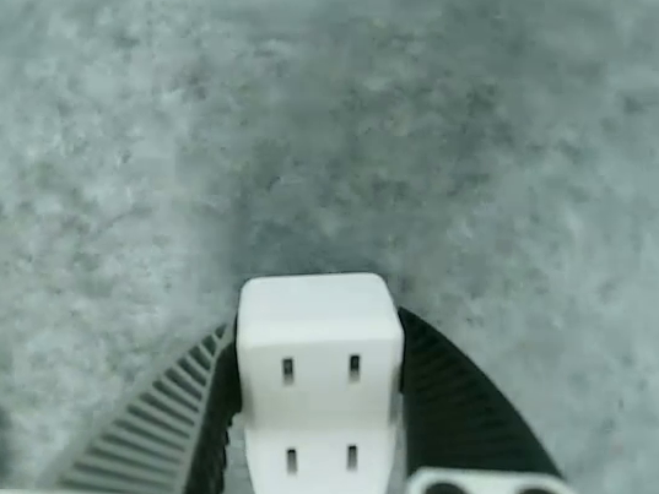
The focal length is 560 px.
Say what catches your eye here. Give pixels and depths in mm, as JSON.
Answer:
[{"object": "white outlet socket", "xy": [320, 400], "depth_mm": 108}]

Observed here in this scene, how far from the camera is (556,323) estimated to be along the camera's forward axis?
0.130 m

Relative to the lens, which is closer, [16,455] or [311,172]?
[311,172]

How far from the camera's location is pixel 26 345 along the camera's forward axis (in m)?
0.137

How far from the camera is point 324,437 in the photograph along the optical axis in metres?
0.113

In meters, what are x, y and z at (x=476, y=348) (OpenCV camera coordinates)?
(0.035, 0.024, 0.135)

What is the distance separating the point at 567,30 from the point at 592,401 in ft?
0.295

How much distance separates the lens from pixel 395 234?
0.394 ft

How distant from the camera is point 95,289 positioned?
130mm

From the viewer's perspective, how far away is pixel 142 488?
7.8 cm

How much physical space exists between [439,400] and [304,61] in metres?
0.065

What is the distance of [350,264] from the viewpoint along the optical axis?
0.410ft

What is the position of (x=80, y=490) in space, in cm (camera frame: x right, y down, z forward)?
(-3.5, 3.4, 7.7)

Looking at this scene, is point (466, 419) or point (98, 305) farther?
point (98, 305)

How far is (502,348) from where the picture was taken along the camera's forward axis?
0.133 m

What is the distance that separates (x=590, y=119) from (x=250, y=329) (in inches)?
2.92

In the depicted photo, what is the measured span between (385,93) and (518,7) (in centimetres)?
2.6
